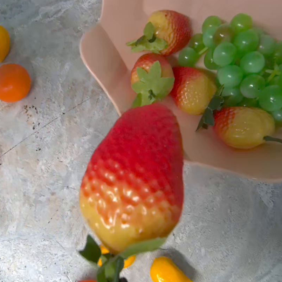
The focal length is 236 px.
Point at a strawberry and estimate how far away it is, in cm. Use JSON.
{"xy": [133, 177], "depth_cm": 8.4}
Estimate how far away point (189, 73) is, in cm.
22.2
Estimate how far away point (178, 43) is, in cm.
23.9
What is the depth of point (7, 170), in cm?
26.6
